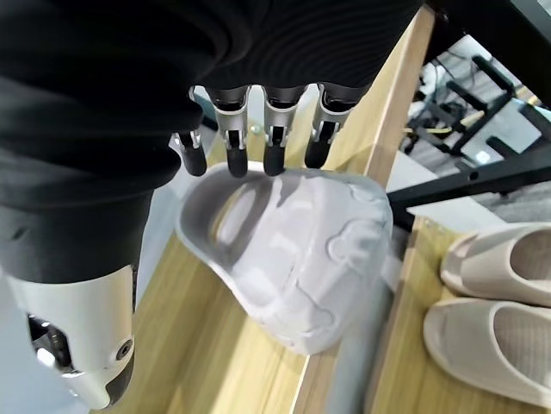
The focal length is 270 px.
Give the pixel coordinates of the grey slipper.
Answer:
(288, 249)

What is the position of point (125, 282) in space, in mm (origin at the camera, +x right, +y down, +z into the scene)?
(-38, 17, 75)

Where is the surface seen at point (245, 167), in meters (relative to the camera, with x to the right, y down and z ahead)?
(-0.011, -0.033, 0.173)

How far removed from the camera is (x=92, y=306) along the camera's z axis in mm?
71

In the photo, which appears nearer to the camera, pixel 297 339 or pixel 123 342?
pixel 123 342

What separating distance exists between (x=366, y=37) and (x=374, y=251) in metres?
0.084

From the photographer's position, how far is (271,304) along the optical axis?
133 millimetres

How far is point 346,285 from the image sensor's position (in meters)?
0.122

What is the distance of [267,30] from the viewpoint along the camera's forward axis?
6.1cm

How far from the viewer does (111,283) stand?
0.072 meters

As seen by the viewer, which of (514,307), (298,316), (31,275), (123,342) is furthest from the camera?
(514,307)

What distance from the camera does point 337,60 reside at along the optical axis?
0.074 meters

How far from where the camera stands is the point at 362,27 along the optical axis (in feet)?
0.208

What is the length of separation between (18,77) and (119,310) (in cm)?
5.9

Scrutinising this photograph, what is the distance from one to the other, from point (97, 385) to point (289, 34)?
0.113m

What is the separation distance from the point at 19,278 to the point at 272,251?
0.359ft

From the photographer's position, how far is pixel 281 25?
61 millimetres

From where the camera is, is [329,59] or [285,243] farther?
[285,243]
